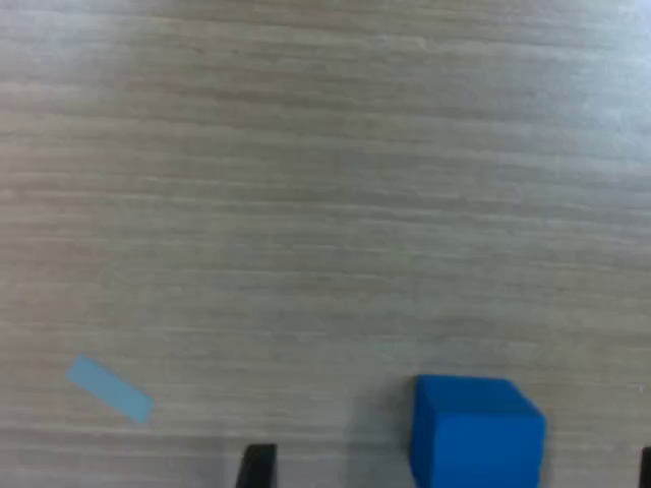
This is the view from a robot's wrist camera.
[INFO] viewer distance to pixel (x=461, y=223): 16 centimeters
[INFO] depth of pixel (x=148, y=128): 15 centimeters
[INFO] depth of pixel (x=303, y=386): 17 centimeters
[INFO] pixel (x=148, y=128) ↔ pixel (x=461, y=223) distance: 8 centimeters
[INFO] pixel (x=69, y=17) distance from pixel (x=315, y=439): 12 centimeters
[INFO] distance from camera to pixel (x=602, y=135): 16 centimeters
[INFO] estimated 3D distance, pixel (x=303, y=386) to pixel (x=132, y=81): 9 centimeters
